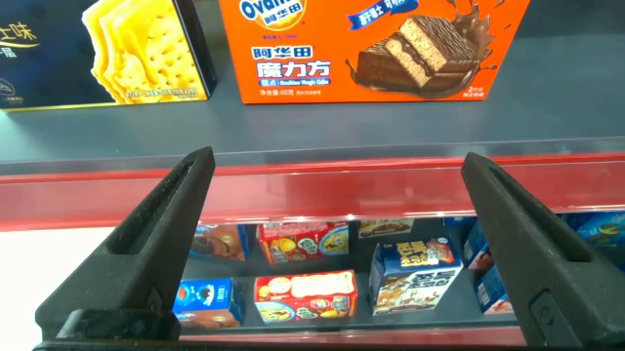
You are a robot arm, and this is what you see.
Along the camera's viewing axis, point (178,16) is 19.0 centimeters out.
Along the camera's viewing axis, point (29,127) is 23.0 centimeters out.
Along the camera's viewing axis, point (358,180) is 19.7 centimeters out.
